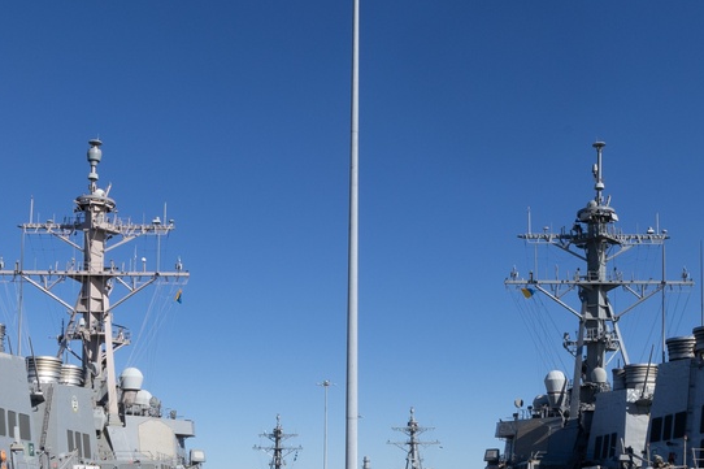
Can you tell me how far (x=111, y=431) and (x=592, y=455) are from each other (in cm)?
2146

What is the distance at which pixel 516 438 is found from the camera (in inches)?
2113

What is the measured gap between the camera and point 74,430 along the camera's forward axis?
39325 millimetres

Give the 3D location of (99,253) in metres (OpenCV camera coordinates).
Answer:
(-12.12, 0.93, 49.29)

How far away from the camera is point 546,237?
54.8 m

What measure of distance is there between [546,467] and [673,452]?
13494mm

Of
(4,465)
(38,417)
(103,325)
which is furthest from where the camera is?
(103,325)

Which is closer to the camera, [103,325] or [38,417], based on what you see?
[38,417]

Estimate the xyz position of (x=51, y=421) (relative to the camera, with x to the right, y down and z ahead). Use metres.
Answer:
(-10.98, 6.82, 37.67)

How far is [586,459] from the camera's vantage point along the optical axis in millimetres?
47126

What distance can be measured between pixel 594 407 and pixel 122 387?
22.7 m

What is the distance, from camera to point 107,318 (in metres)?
48.7

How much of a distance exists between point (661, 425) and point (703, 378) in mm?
3651

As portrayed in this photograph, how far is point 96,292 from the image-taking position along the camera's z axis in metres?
49.0

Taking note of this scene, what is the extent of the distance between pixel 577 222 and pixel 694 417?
19679 mm

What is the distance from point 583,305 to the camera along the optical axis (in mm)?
53157

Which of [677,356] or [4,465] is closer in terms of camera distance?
[4,465]

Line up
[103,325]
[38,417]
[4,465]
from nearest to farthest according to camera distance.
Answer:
[4,465]
[38,417]
[103,325]

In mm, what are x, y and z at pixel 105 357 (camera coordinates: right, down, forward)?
(-11421, 5717, 47827)

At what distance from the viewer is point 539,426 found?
5254 cm

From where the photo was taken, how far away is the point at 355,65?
24621 mm

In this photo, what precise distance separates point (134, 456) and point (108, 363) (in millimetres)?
4473
